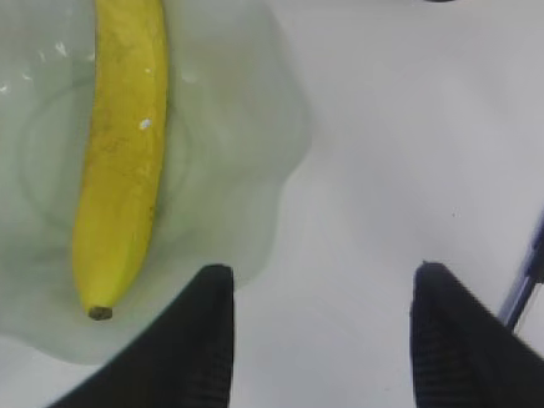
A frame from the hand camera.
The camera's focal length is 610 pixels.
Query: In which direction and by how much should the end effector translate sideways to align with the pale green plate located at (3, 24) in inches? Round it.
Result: Something like 7in left.
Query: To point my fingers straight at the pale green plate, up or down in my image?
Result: Direction: up.
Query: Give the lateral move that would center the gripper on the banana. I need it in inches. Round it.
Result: It's 4in left.
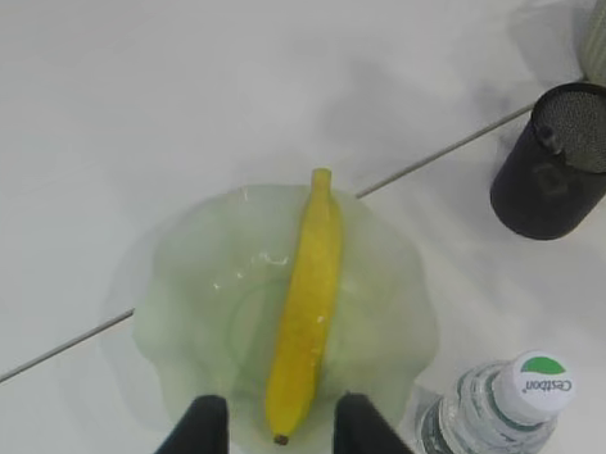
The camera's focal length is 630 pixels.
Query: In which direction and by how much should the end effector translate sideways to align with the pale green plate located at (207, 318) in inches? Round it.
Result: Something like 2in left.
